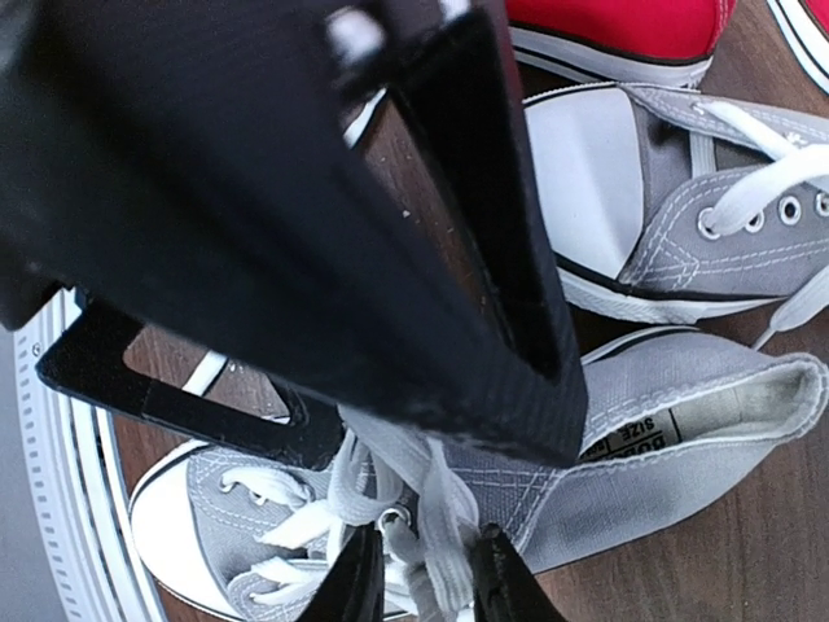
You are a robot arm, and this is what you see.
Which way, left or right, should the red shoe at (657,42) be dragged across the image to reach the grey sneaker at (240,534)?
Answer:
Left.
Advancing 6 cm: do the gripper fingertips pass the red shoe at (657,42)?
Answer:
Nope.
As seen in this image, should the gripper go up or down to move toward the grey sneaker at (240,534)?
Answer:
Down.
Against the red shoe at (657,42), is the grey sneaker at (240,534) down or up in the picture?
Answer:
Down.
